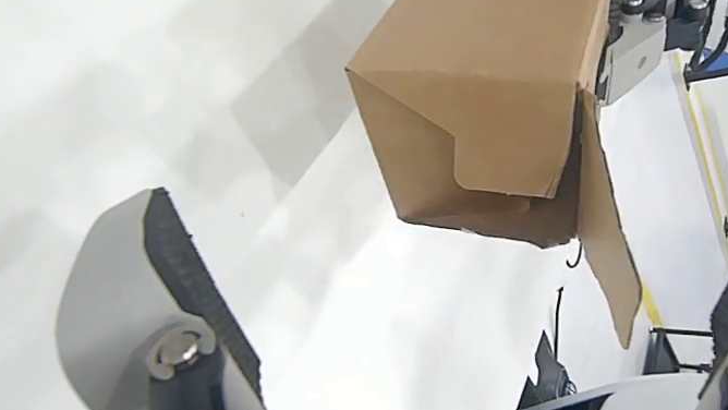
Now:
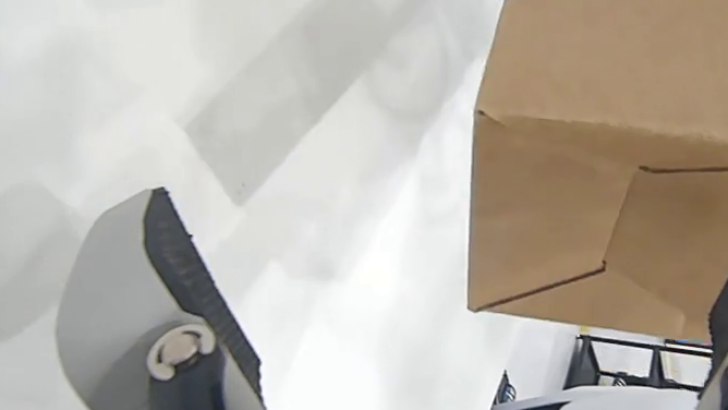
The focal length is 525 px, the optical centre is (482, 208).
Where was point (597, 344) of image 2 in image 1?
[673, 336]
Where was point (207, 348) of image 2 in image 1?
on the gripper
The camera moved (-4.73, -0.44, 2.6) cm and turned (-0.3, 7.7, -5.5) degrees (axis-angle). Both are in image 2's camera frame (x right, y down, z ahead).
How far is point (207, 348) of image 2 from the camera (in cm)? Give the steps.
Same point in image 1: it moves with the camera, so can't triangulate
Depth by eye ≈ 7.7 cm
